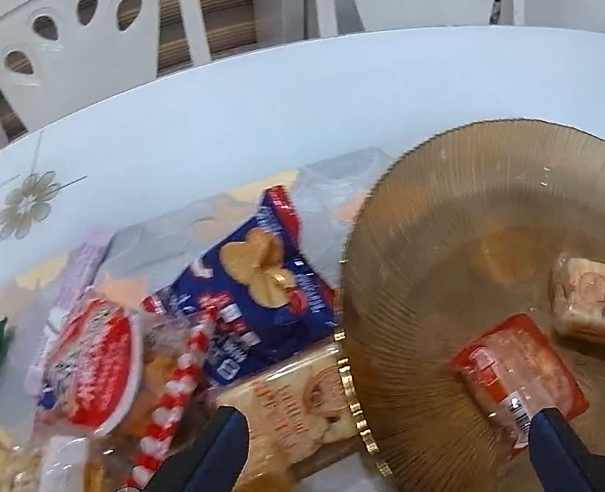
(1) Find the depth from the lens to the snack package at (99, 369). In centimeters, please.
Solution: 17.1 cm.
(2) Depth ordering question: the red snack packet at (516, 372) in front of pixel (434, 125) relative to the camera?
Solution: Yes
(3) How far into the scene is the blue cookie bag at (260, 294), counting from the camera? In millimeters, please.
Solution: Its depth is about 215 mm.
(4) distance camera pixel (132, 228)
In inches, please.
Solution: Roughly 12.0 in from the viewpoint.
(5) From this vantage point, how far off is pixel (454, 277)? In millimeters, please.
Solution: 247 mm from the camera.
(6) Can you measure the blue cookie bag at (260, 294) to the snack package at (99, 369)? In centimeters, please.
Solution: Best guess: 9.0 cm.
